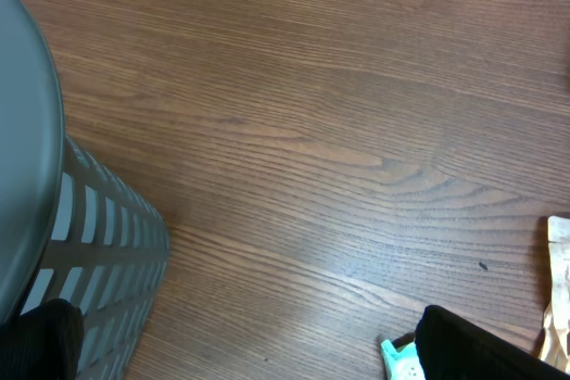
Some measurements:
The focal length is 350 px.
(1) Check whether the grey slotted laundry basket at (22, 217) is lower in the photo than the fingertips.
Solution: No
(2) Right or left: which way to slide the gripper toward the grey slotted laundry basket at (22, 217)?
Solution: Left
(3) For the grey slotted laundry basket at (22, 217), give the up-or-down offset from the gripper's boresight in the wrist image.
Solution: Up: 32mm
